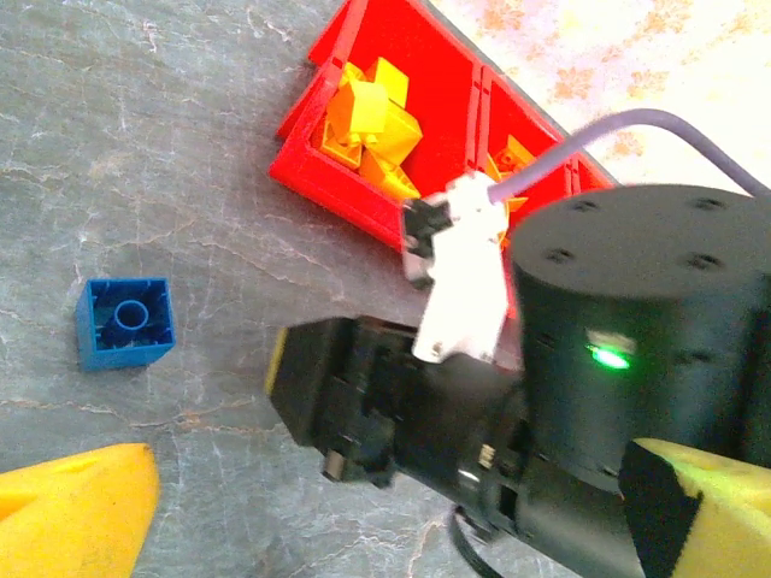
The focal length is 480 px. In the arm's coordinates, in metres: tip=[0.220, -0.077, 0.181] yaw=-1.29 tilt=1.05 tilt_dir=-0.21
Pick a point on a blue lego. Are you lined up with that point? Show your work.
Blue lego: pixel (124, 319)
Going straight down, the gripper lands at: (152, 486)
Error right in the image ~ -0.031 m
Error up in the image ~ 0.068 m
Image right, in the arm's axes = (cos(yaw), sin(yaw)) = (cos(-1.29), sin(-1.29)) = (0.277, -0.961)
Image up, in the arm's axes = (-sin(yaw), cos(yaw)) = (0.961, 0.277)
Move = error right * image right + error up * image up = -0.031 * (0.277, -0.961) + 0.068 * (0.961, 0.277) = (0.057, 0.049) m
Target = tip + move = (0.220, -0.077) + (0.057, 0.049) = (0.277, -0.028) m
Distance to move = sqrt(0.057**2 + 0.049**2) = 0.075 m
Lined up (within 0.02 m)? 0.075 >= 0.02, so no
